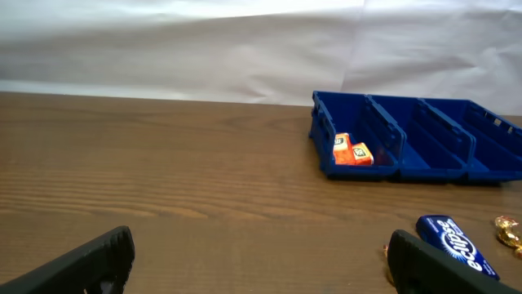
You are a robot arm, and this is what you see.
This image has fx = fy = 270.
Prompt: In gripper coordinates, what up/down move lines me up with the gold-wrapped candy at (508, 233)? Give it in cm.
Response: 15.3 cm down.

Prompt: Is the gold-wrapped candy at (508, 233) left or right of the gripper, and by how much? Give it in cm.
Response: 28.6 cm to the right.

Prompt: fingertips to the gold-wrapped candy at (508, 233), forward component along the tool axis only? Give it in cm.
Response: Roughly 17.8 cm.

